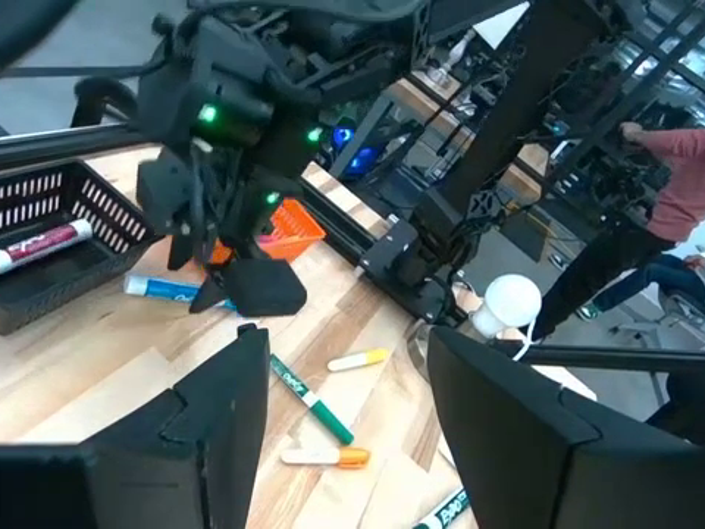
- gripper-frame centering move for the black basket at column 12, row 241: 259mm left, then 57mm down
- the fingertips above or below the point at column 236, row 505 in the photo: above
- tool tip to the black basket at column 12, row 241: 385mm
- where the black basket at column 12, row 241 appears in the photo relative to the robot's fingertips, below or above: above
